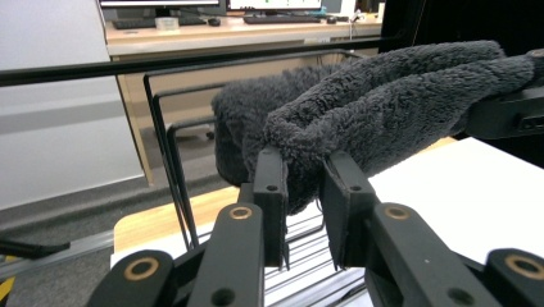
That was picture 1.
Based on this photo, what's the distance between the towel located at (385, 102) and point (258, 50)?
1045 mm
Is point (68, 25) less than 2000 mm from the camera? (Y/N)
Y
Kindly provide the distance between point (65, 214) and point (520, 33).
2176 mm
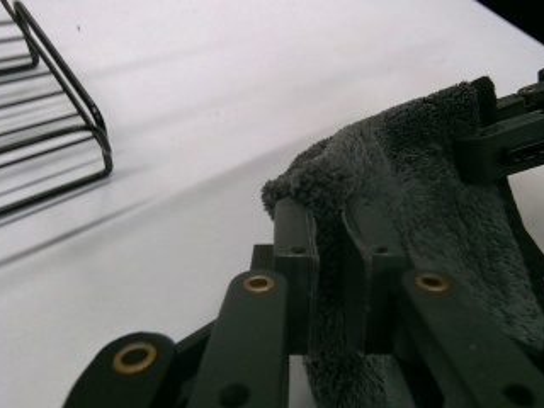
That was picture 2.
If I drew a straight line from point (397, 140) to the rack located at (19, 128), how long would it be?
214 mm
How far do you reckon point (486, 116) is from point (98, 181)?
202 mm
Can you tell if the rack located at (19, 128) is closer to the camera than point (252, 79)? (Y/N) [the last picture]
Y
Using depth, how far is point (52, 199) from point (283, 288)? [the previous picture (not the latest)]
1379 mm
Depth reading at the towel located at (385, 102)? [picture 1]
113 mm
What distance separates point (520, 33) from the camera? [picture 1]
1176 mm
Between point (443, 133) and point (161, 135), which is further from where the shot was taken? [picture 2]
point (161, 135)
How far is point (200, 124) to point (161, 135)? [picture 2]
27 mm
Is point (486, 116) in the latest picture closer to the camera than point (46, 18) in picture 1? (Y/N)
Y
